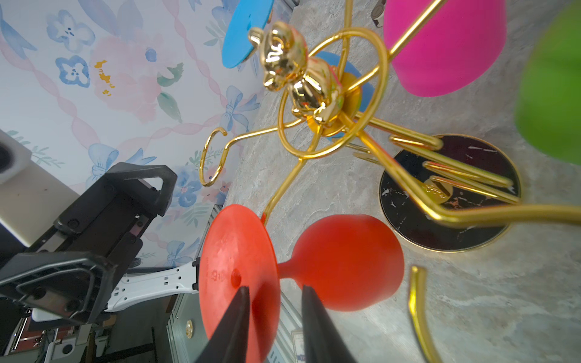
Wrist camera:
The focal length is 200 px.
Find the real distance, not the image one, between the surface at column 154, row 93 and the surface at column 114, row 142. -> Roughly 16.2 cm.
depth of the surface at column 59, row 80 -> Roughly 44.7 cm.
Out of the surface at column 154, row 93 and the surface at column 219, row 303, which is closer in? -> The surface at column 219, row 303.
Estimate depth: the surface at column 244, row 253. -> Roughly 10.3 cm.
